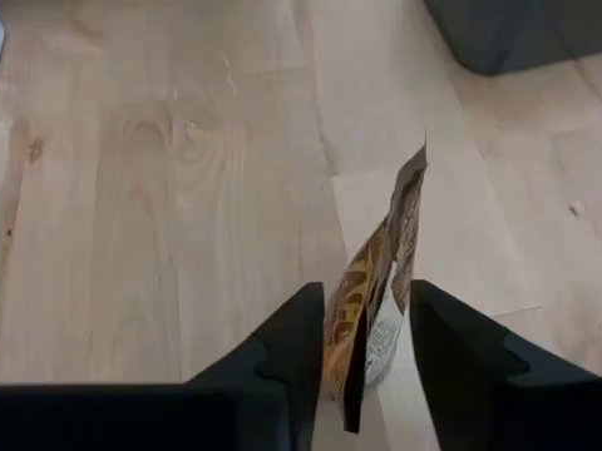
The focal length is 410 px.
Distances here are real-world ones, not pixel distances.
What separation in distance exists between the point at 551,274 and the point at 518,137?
0.090 metres

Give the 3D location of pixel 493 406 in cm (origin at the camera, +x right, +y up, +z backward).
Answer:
(3.0, -2.8, -6.1)

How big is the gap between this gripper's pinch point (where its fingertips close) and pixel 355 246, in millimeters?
118

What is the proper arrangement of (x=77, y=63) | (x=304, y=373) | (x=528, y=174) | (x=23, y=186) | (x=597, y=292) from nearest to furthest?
(x=304, y=373)
(x=597, y=292)
(x=528, y=174)
(x=23, y=186)
(x=77, y=63)

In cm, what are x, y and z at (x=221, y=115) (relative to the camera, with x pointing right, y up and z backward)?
(-5.2, 7.2, -26.9)

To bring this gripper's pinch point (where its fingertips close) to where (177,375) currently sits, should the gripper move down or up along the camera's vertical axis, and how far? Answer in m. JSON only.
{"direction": "down", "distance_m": 0.055}

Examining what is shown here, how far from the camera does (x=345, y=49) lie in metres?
0.287

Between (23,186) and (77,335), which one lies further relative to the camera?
(23,186)

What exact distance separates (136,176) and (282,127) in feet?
0.313

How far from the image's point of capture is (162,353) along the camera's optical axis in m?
0.209

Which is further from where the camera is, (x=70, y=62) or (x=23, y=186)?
(x=70, y=62)

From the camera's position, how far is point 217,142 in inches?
10.28

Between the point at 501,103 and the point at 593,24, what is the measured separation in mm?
70

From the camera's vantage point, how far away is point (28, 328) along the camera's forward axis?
22.0 centimetres

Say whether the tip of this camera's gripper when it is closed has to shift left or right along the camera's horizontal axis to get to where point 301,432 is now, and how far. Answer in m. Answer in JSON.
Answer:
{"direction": "left", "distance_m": 0.017}

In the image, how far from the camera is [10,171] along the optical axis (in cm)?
26.3

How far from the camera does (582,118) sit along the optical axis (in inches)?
9.80

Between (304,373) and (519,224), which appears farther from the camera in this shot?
(519,224)

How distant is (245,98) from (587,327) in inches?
9.50

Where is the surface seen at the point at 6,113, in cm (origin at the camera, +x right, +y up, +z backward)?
(-19.7, 7.5, -28.3)

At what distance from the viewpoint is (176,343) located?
211 mm

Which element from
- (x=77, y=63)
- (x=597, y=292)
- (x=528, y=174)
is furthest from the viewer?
(x=77, y=63)

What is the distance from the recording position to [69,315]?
22.1 cm

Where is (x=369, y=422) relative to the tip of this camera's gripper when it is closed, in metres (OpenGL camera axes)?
(0.015, -0.073, -0.079)

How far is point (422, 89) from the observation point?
26.8 cm

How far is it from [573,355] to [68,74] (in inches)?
14.14

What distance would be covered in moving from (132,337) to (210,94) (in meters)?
0.162
